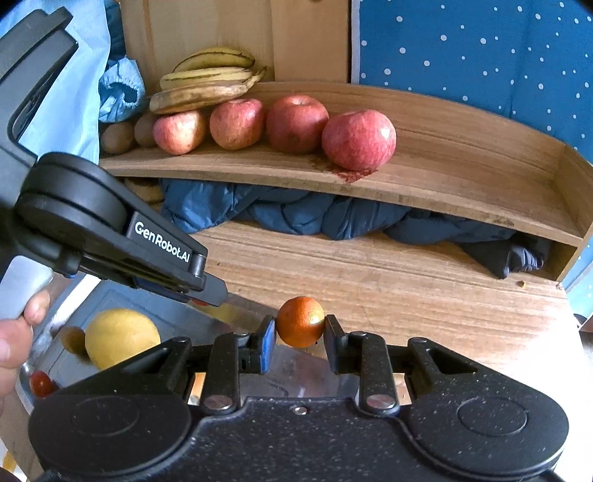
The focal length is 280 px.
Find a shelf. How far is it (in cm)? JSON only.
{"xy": [463, 174], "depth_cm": 25.0}
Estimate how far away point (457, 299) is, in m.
0.222
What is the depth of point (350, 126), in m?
0.217
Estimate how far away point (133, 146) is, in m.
0.338
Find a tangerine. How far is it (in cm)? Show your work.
Location: (300, 321)
Opposite edges: (300, 296), (300, 348)
Span in the image = 348 - 296 = 52 px
Physical span ≈ 2.7 cm
Depth = focal length * physical span / span in the image = 280 * 2.7 / 52 = 14.5 cm
